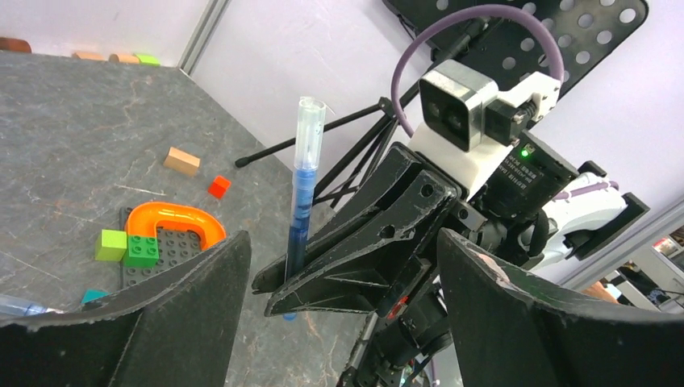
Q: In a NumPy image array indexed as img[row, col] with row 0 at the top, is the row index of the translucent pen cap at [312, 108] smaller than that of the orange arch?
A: yes
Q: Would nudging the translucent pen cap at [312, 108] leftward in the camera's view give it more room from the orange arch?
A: no
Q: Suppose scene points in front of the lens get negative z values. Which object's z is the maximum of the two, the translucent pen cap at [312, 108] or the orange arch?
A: the translucent pen cap
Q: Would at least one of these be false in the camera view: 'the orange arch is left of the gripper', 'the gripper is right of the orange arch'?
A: no
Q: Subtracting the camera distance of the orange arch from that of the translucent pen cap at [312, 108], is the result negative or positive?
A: negative
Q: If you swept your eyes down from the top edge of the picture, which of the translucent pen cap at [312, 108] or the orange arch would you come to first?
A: the translucent pen cap
